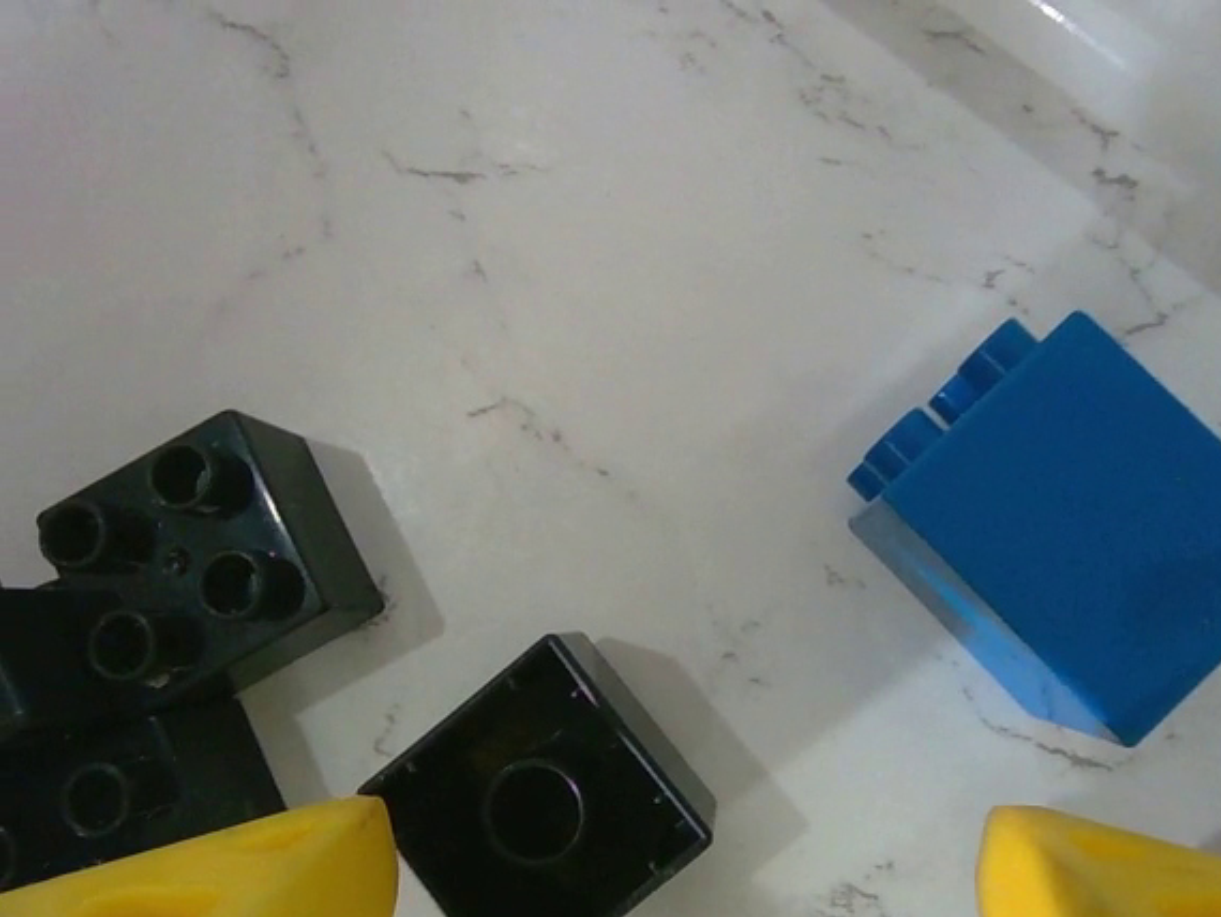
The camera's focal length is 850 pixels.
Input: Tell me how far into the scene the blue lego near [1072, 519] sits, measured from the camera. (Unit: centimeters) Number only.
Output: 9.2
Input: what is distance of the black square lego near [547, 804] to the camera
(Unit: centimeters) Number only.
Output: 10.6
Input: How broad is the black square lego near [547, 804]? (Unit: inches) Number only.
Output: 1.4
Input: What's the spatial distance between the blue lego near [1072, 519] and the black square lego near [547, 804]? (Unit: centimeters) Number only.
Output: 7.1
